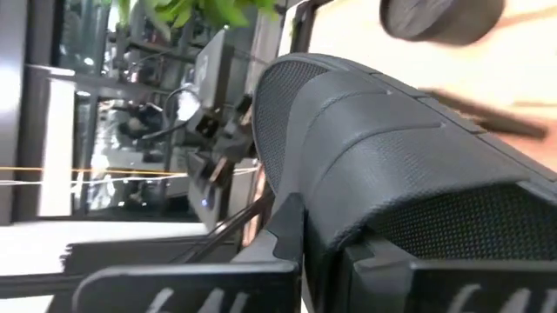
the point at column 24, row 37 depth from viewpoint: 2.67 m.
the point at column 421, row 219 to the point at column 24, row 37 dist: 3.78 m.
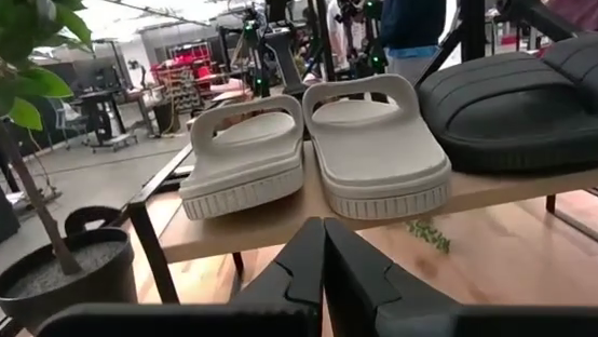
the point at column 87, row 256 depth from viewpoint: 0.37 m.
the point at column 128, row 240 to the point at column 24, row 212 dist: 4.62 m.
